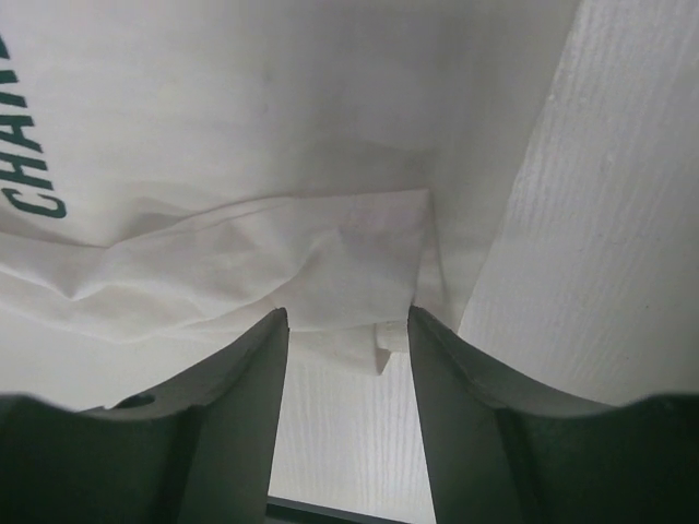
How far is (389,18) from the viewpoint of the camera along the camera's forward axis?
0.387 ft

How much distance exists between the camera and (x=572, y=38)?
0.375 ft

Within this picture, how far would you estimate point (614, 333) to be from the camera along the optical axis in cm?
17.5

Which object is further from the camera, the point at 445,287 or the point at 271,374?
the point at 445,287

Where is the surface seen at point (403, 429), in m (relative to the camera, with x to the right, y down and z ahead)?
(0.030, 0.093, 0.244)

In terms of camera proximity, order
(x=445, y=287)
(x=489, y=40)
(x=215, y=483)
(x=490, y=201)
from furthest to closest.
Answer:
(x=445, y=287) > (x=490, y=201) > (x=489, y=40) > (x=215, y=483)

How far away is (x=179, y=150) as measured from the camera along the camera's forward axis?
155 mm

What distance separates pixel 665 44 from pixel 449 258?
8.9cm

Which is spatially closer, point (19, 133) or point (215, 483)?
point (215, 483)

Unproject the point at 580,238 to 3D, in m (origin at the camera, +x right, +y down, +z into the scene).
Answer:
(0.082, -0.010, 0.151)

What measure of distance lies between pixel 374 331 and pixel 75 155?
5.38 inches

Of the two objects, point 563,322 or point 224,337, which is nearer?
point 563,322

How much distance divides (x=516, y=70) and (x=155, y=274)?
0.490 ft

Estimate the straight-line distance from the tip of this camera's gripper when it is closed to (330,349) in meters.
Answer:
0.043

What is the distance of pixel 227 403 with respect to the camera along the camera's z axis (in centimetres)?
7.8

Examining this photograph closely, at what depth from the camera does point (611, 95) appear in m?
0.121

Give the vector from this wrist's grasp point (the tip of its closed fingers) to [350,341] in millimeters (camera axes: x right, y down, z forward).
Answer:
(1, 14, 32)

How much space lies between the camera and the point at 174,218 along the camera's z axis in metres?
0.176

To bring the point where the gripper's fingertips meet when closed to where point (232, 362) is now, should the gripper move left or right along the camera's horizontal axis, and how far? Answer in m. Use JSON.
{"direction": "left", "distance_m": 0.025}

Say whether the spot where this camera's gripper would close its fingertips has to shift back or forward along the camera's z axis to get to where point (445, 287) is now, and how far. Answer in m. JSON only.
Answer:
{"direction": "forward", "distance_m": 0.025}

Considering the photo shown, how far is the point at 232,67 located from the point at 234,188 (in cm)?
4.4

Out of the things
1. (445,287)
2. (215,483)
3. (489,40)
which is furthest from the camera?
(445,287)

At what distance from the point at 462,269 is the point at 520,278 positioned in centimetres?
2.3

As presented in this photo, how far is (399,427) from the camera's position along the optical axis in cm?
24.3

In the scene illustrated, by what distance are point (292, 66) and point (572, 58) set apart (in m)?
0.081

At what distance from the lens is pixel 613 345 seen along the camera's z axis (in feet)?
0.588

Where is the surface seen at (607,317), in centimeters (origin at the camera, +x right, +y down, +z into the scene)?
(10.4, 2.0, 17.0)
